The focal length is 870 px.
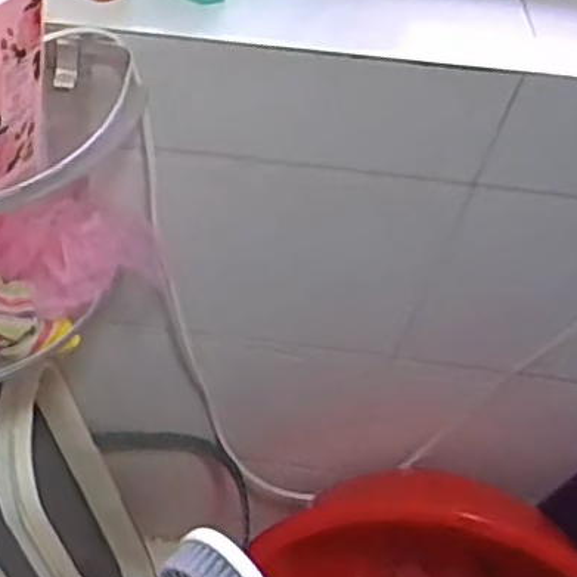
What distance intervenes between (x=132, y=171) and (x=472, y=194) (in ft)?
1.179

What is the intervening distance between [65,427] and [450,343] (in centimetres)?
55.2

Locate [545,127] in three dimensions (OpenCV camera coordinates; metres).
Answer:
(0.242, -0.158, 0.907)

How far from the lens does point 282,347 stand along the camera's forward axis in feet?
3.927

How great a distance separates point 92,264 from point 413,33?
0.421 meters

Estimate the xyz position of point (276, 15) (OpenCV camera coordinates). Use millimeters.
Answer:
(-14, -285, 914)

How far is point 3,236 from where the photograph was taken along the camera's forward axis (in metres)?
0.886

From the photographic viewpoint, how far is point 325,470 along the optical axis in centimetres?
136.9

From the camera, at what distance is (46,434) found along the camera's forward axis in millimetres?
1260

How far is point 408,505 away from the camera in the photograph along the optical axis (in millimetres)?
1209

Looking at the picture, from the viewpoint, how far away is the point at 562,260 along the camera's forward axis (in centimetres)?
105.2

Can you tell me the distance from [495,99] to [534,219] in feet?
0.587

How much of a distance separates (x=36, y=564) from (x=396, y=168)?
25.71 inches

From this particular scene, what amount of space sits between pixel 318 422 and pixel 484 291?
350 mm

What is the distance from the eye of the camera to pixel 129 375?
1.212 metres

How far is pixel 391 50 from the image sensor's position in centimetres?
96.3

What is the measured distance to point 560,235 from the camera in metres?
1.016

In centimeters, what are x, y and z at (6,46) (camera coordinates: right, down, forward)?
(-19.9, -17.2, 58.9)
